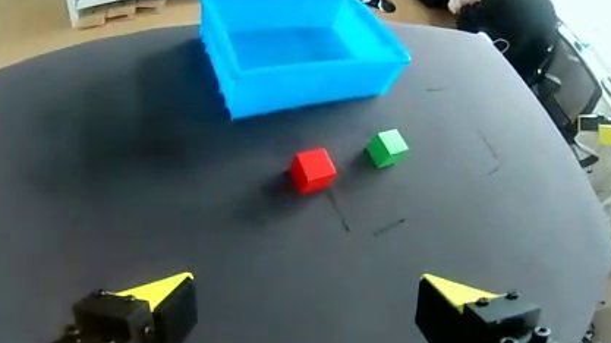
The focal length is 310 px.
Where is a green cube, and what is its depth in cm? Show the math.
Position in the image: (387, 148)
Endpoints: (370, 158), (402, 139)
Apparent size = sqrt((402 - 370)^2 + (158 - 139)^2) = 37 px
Real size ≈ 4.1 cm
Depth = focal length * real size / apparent size = 310 * 4.1 / 37 = 34.4 cm
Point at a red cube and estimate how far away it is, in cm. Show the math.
Position in the image: (312, 170)
Endpoints: (291, 177), (331, 163)
Apparent size = sqrt((331 - 291)^2 + (177 - 163)^2) = 42 px
Real size ≈ 4.0 cm
Depth = focal length * real size / apparent size = 310 * 4.0 / 42 = 29.5 cm
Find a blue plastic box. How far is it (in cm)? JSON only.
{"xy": [286, 46], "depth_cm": 40.0}
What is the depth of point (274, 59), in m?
0.379
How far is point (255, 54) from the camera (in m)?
0.372
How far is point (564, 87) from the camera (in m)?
1.337
